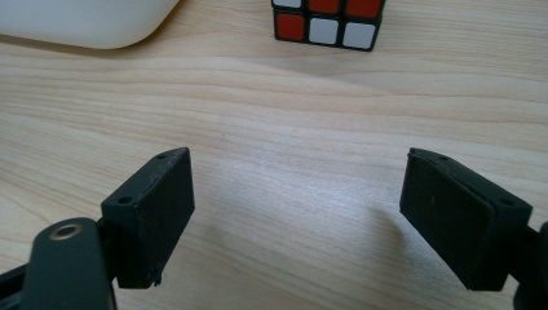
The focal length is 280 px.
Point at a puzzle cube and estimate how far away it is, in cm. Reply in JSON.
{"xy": [330, 22], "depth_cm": 14.6}
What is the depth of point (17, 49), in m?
0.172
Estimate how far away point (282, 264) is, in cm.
10.2
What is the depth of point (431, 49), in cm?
15.5
